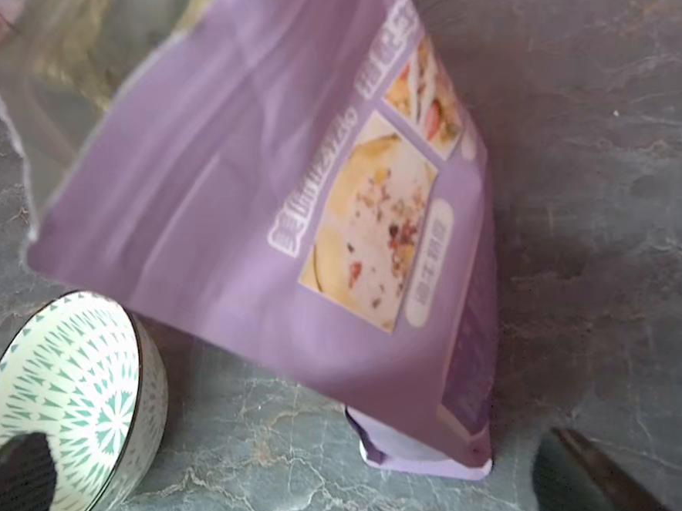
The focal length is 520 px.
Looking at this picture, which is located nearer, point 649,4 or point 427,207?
point 427,207

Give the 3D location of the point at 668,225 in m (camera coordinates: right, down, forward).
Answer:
(0.145, -0.015, 0.252)

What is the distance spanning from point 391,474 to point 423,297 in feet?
0.497

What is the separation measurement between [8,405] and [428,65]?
30.0 cm

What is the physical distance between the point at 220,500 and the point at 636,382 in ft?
0.663

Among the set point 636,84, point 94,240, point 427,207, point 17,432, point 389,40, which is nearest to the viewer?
point 94,240

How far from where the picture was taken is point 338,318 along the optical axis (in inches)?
4.51

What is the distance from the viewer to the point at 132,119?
71 millimetres

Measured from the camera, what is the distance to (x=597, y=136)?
0.905 ft

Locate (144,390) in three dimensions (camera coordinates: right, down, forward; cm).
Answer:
(-9.5, 5.9, 25.3)

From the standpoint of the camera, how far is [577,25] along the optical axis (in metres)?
0.300

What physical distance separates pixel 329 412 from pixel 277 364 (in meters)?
0.177

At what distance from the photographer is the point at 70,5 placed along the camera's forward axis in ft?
0.355

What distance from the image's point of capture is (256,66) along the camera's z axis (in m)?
0.081

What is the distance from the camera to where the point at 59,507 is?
0.929ft

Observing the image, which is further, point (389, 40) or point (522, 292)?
point (522, 292)

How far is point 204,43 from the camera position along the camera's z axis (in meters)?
0.072

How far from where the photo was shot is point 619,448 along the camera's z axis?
0.234m

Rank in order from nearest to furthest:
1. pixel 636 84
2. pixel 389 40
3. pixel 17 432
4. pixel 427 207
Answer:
1. pixel 389 40
2. pixel 427 207
3. pixel 636 84
4. pixel 17 432

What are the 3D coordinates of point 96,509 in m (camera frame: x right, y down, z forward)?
(-0.112, 0.106, 0.245)

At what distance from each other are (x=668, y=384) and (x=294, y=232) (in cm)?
19.8

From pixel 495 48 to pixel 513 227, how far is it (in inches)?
4.38

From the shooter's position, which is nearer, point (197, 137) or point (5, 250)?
point (197, 137)
